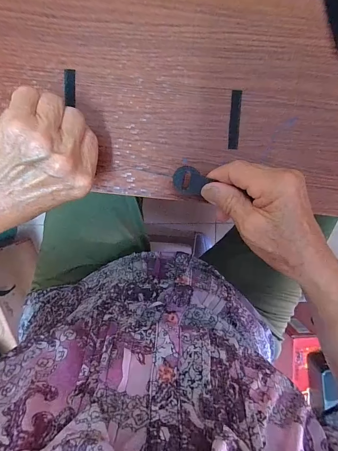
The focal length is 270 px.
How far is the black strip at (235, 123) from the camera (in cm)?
26.5
